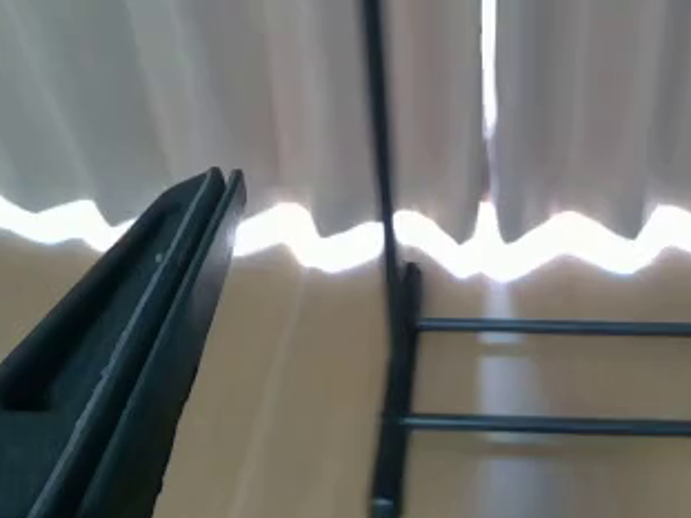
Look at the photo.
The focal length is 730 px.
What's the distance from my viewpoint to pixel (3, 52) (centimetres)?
110.8
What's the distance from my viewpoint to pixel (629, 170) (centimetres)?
100.7
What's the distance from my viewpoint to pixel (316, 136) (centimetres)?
107.7
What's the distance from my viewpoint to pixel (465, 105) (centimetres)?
98.9
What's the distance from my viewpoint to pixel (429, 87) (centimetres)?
100.0
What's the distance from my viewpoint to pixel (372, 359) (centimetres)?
98.8
